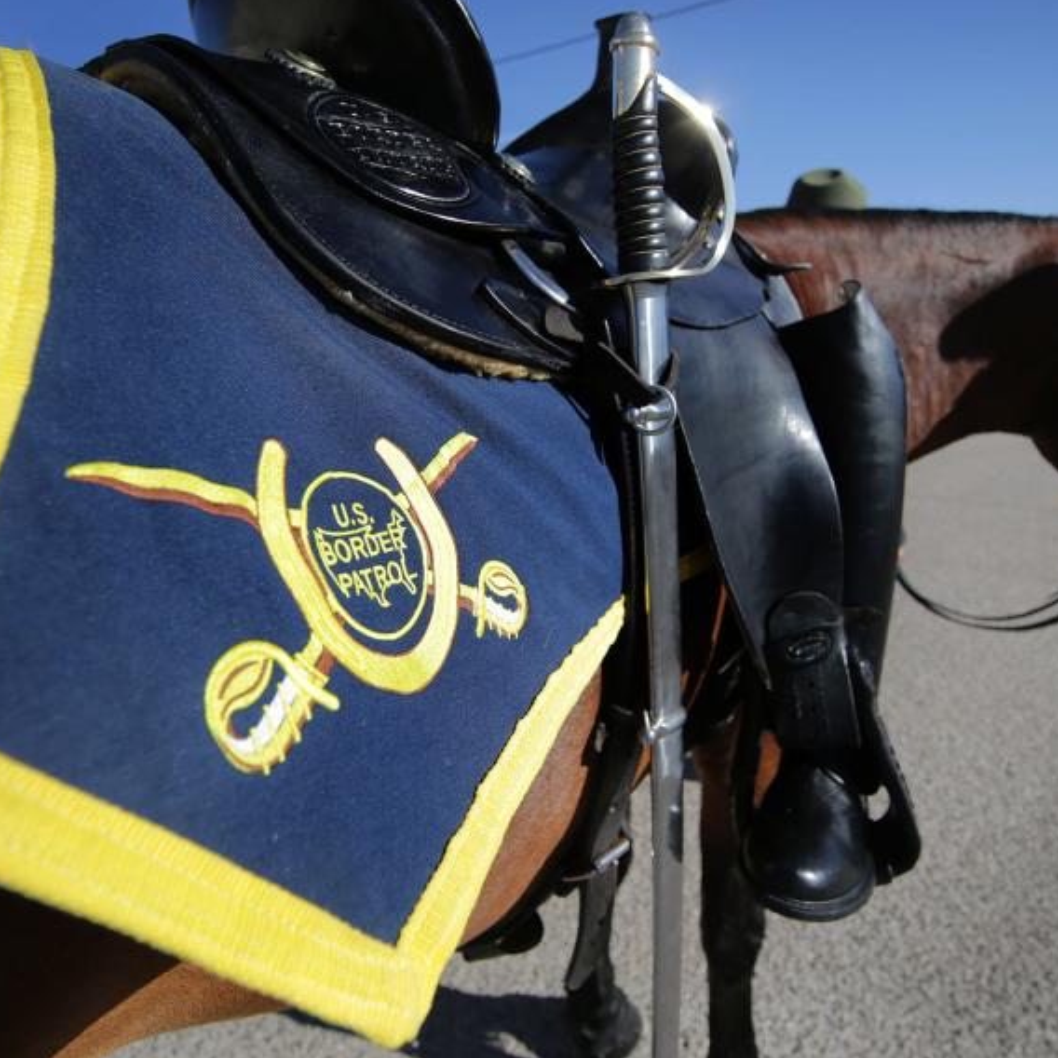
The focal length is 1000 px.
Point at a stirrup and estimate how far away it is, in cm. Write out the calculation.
Position in the image: (811, 773)
Opposite edges: (807, 591), (811, 919)
Span in pixels = √((811 - 807)² + (919 - 591)²) = 328 px
Actual span ≈ 25.2 cm
Depth = focal length · actual span / span in pixels = 1000 · 25.2 / 328 = 76.8 cm
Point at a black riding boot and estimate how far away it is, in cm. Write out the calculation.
Position in the image: (839, 643)
Opposite edges: (822, 917), (861, 297)
Span in pixels = √((861 - 822)² + (917 - 297)²) = 621 px
Actual span ≈ 49.3 cm
Depth = focal length · actual span / span in pixels = 1000 · 49.3 / 621 = 79.4 cm
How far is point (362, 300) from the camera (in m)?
0.566
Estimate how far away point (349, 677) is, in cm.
45.7
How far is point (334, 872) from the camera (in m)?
0.434
